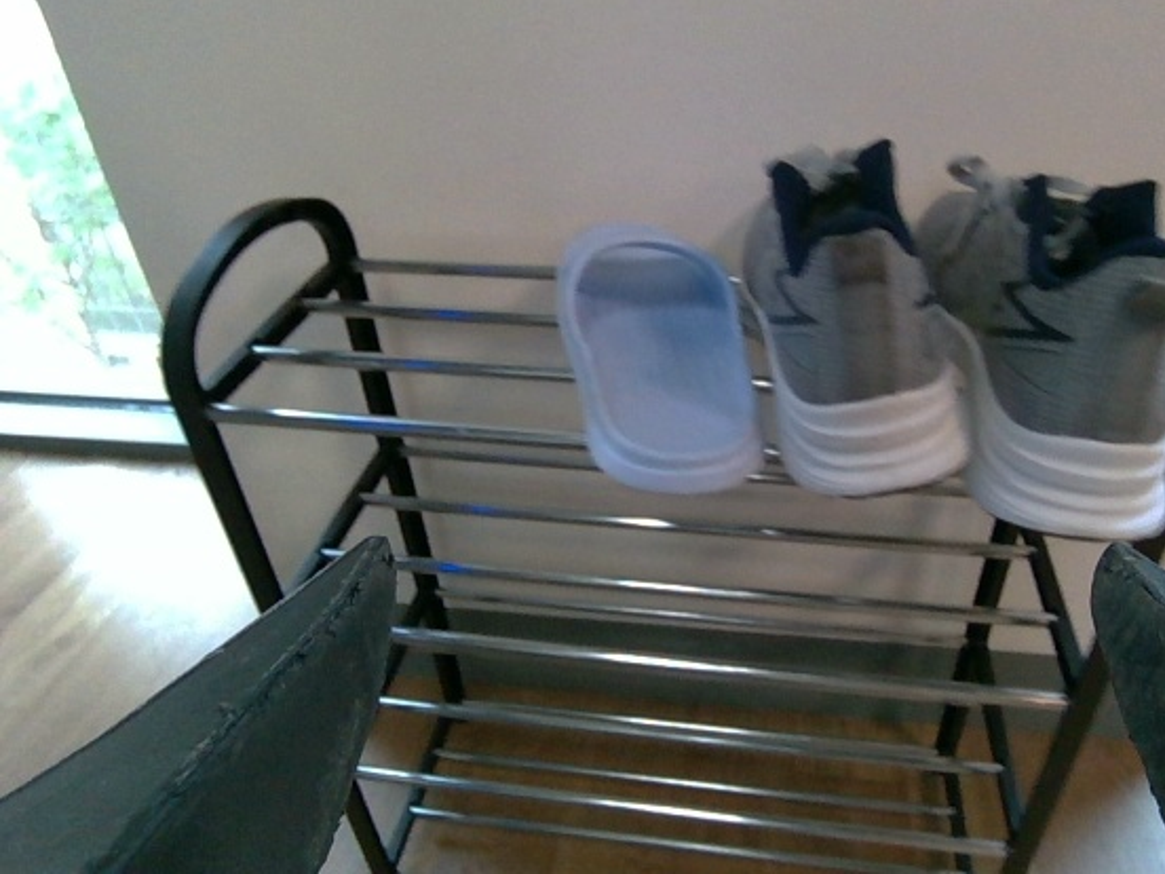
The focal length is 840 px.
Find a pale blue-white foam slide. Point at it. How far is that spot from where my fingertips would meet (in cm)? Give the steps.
Where the fingertips would meet: pixel (741, 566), depth ≈ 10.0 cm
Pale blue-white foam slide: pixel (648, 324), depth ≈ 44.7 cm
Ahead = object depth − fingertip depth = 44.7 − 10.0 = 34.7 cm
Right of the fingertips ≈ -2.2 cm
Down from the fingertips ≈ -5.1 cm
Straight-line distance = √(ahead² + right² + down²) = √(34.7² + (-2.2)² + (-5.1)²) = 35.1 cm
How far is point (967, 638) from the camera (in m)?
0.725
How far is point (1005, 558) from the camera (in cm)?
62.9
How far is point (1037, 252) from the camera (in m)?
0.357
